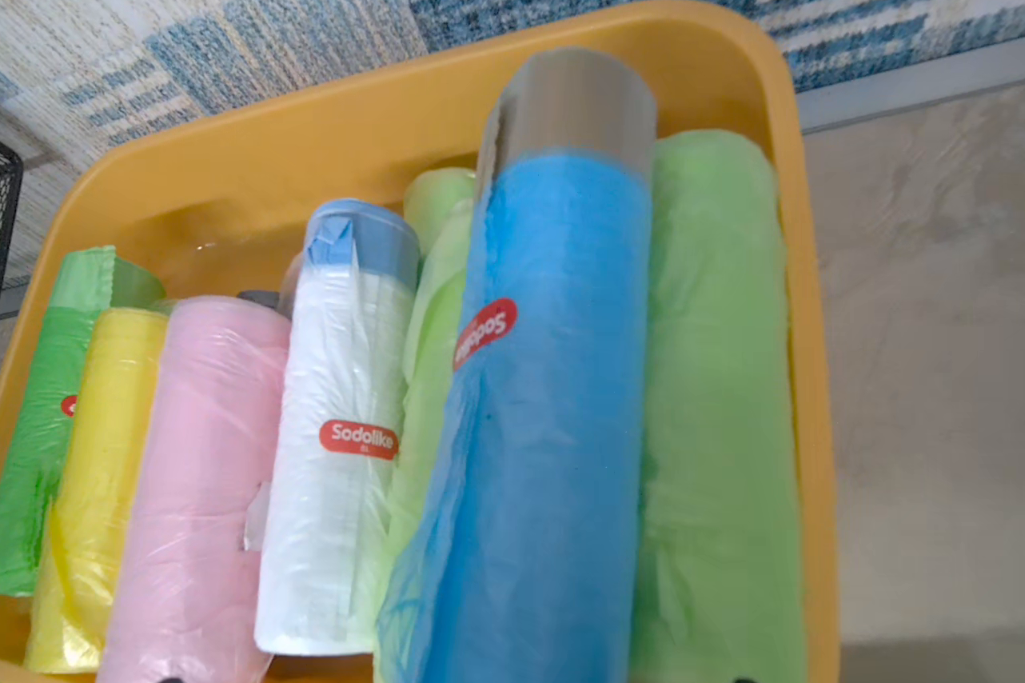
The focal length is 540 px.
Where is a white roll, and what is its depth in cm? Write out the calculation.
Pixel: (341, 413)
Endpoints: (314, 655), (362, 202)
Apparent span = sqrt((362 - 314)^2 + (655 - 202)^2) = 456 px
Real span: about 14.4 cm
Depth = focal length * real span / apparent span = 540 * 14.4 / 456 = 17.1 cm
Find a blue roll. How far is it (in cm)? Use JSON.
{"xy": [505, 616], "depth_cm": 10.6}
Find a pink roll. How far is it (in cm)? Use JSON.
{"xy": [186, 599], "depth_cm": 17.8}
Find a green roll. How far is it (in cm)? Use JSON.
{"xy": [101, 283], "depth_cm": 24.3}
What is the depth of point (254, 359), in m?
0.203
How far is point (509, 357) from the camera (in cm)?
11.9
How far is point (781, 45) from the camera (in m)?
0.246
